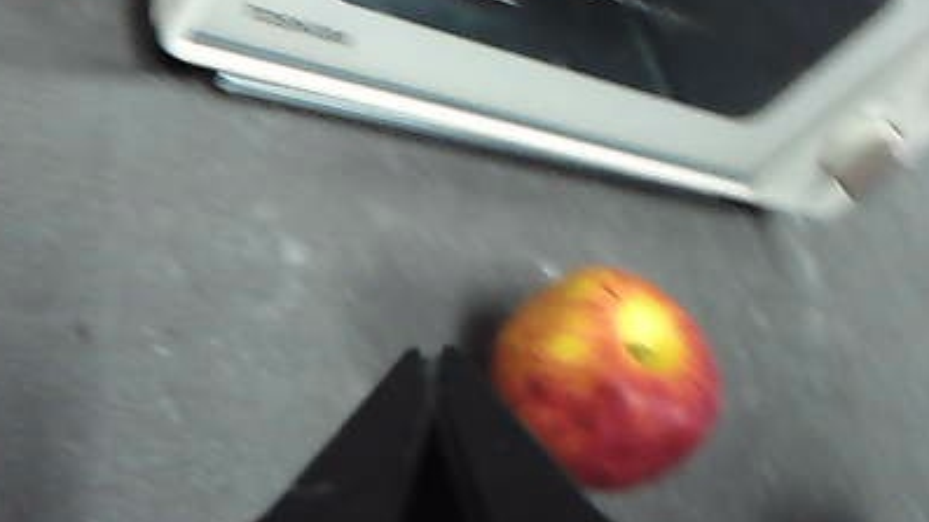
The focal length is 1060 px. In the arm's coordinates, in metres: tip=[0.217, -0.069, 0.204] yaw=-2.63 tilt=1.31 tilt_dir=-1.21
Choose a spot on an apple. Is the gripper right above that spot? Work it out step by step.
Apple: pixel (604, 373)
Spot straight below the gripper: below the image
Gap right in the image ≈ 0.135 m
Gap up in the image ≈ 0.144 m
Image right, in the arm's axes = (cos(yaw), sin(yaw)) = (cos(-2.63), sin(-2.63)) = (-0.872, -0.490)
Image up, in the arm's axes = (-sin(yaw), cos(yaw)) = (0.490, -0.872)
Move = gap right · image right + gap up · image up = 0.135 · (-0.872, -0.490) + 0.144 · (0.490, -0.872) = (-0.047, -0.192) m
Target = tip + move = (0.217, -0.069) + (-0.047, -0.192) = (0.170, -0.261) m
Length of the move = √((-0.047)² + (-0.192)²) = 0.198 m
Lined up (within 0.02 m)? 0.198 ≥ 0.02, so no
